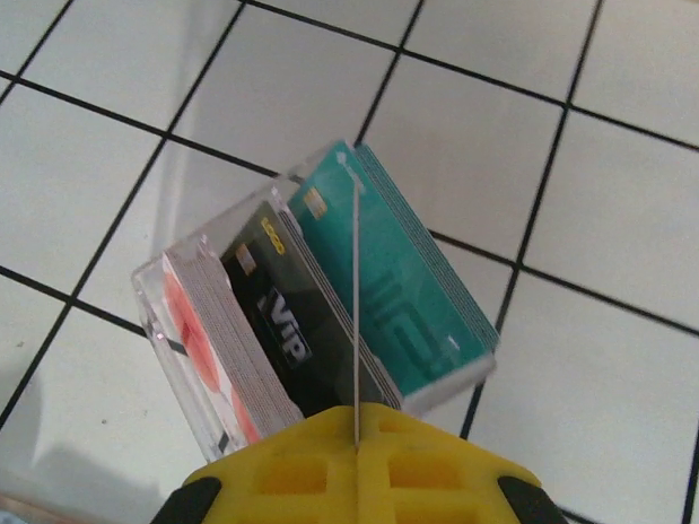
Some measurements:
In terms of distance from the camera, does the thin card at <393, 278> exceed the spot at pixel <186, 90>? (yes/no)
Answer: no
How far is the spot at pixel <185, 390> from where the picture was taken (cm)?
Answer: ~20.6 cm
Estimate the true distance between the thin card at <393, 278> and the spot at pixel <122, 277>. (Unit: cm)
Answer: ~14.5 cm
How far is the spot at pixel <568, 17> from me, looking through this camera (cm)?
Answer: ~26.6 cm
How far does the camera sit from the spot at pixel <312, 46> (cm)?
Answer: ~26.0 cm
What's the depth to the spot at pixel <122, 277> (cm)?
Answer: ~22.2 cm
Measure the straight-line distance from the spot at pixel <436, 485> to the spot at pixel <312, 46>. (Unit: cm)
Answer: ~25.1 cm
